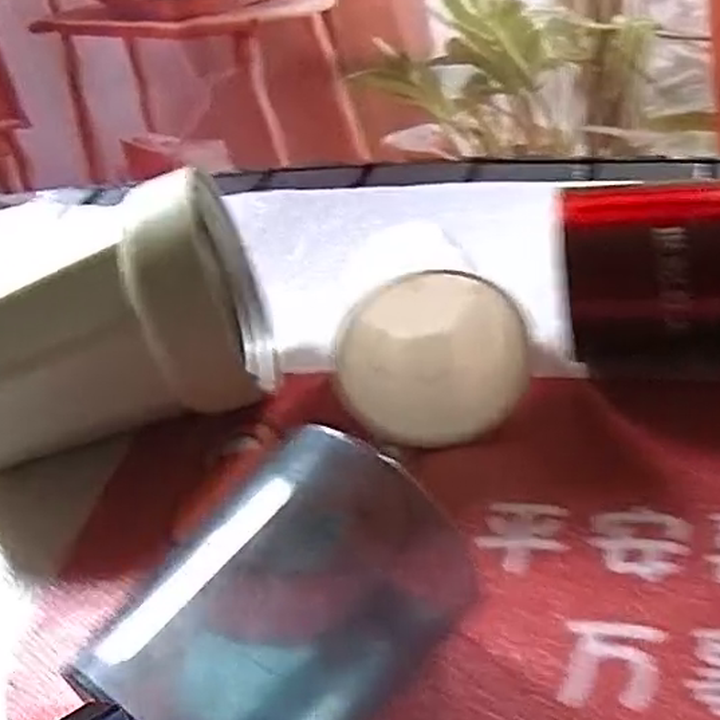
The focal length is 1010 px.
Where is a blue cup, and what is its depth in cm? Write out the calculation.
Pixel: (282, 622)
Endpoints: (187, 535), (377, 708)
Apparent size = sqrt((377 - 187)^2 + (708 - 535)^2) = 257 px
Physical size: about 6.0 cm
Distance from the camera = focal length * physical size / apparent size = 1010 * 6.0 / 257 = 23.6 cm
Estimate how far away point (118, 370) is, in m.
0.32
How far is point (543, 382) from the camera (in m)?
0.35
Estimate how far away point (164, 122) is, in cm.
110.1
